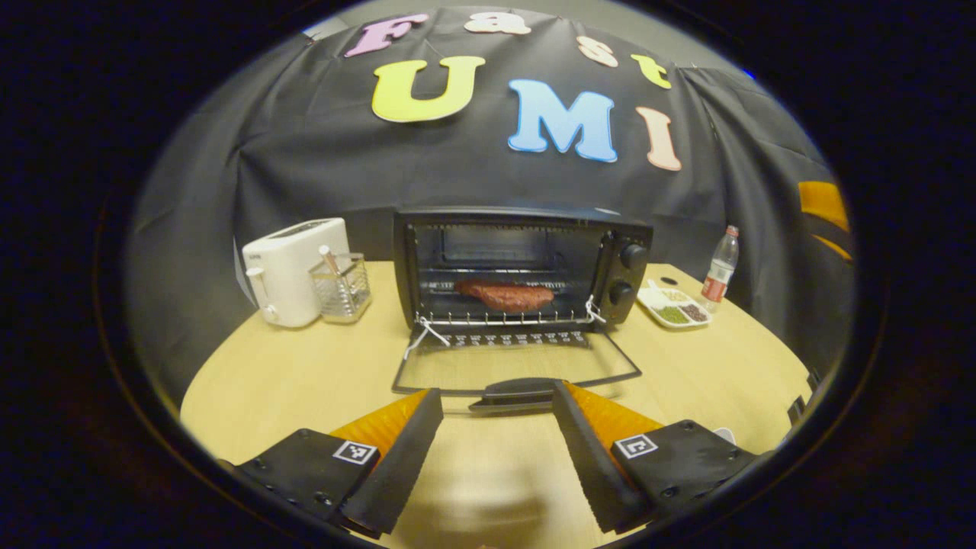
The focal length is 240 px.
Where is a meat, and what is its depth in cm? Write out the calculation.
Pixel: (505, 296)
Edge pixels: (461, 294), (550, 302)
Apparent span = √((550 - 461)² + (302 - 294)²) = 89 px
Physical span ≈ 13.5 cm
Distance from the camera = focal length × physical span / apparent span = 240 × 13.5 / 89 = 36.4 cm
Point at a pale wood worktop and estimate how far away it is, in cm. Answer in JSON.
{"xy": [305, 374], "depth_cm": 26.4}
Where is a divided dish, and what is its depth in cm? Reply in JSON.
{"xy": [674, 309], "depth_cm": 42.7}
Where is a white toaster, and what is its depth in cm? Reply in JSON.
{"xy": [288, 268], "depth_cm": 31.0}
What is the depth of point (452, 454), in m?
0.187
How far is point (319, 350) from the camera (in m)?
0.319
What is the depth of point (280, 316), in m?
0.332
